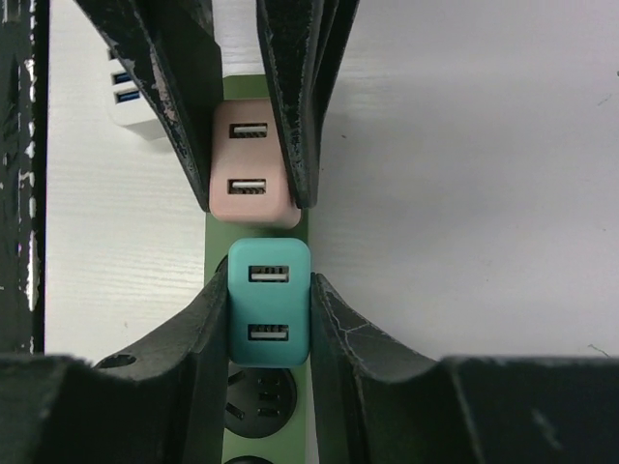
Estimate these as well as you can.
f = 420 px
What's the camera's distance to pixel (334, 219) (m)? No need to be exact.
0.23 metres
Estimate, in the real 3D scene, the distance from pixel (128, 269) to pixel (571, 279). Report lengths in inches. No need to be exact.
9 inches
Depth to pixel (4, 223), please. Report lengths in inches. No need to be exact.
9 inches
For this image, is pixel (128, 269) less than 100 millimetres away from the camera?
no
